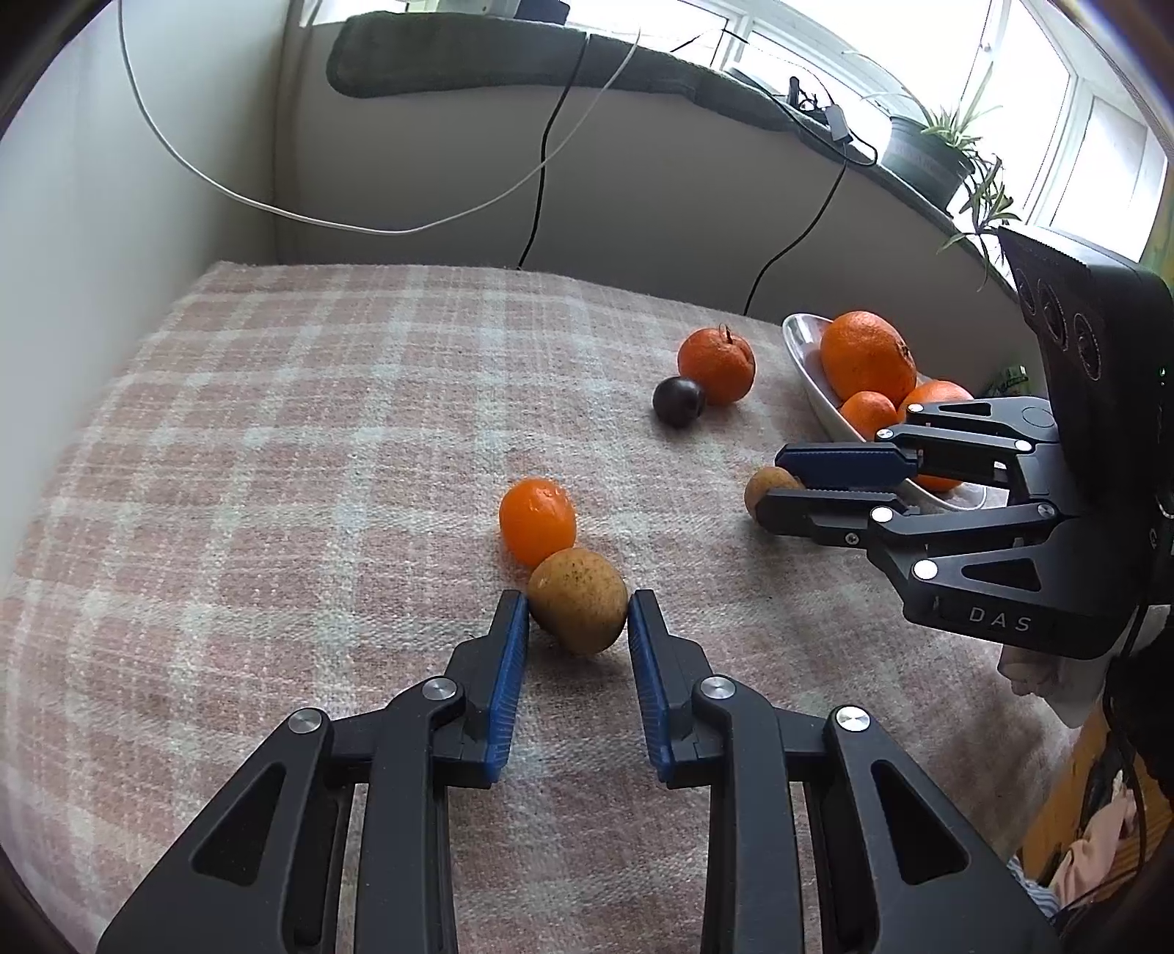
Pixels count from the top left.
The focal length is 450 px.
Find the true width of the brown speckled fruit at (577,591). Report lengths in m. 0.029 m.
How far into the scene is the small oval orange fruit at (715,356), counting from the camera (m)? 0.207 m.
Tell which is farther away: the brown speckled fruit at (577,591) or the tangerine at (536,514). The tangerine.
